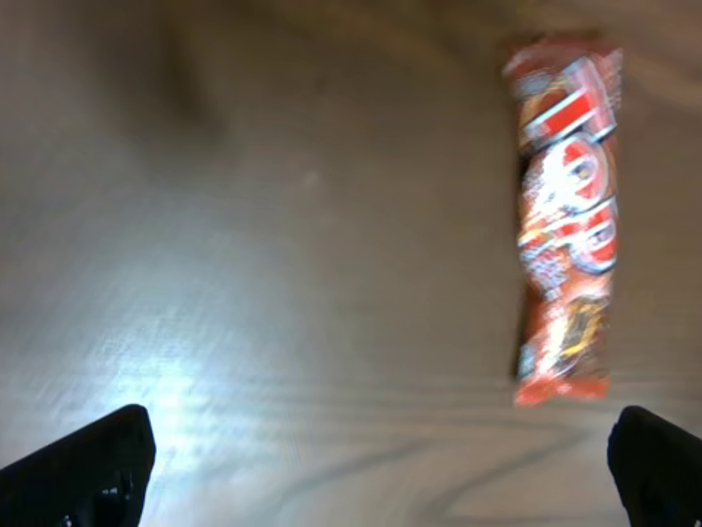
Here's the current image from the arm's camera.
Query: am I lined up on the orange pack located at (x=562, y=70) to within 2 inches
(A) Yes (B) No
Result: B
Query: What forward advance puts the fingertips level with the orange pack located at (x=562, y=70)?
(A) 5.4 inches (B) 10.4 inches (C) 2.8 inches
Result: A
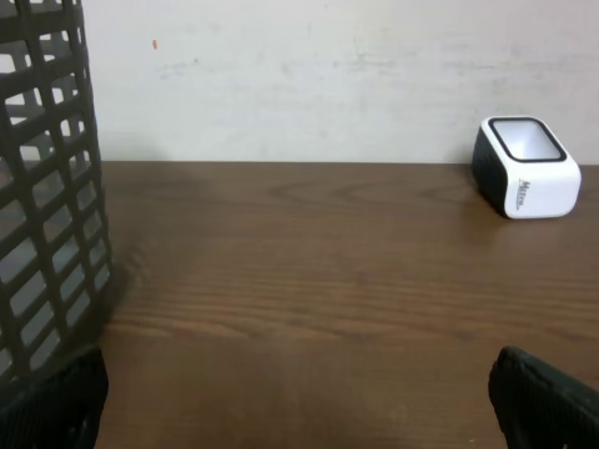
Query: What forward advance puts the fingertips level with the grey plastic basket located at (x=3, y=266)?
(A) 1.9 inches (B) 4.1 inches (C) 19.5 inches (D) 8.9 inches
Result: B
